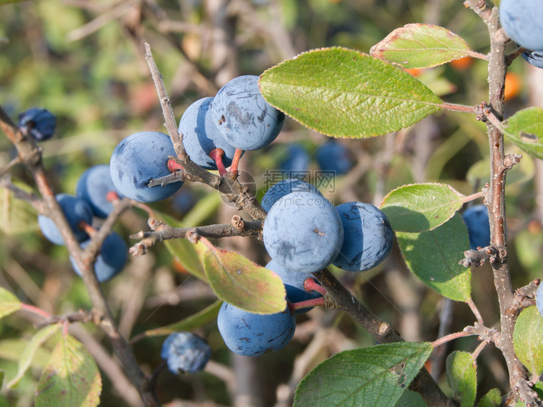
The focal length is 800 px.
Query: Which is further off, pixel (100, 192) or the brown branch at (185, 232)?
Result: pixel (100, 192)
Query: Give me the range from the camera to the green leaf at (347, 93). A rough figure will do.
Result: approx. 12 cm
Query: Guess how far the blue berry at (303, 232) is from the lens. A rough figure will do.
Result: approx. 12 cm
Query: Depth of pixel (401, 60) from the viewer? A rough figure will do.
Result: approx. 13 cm
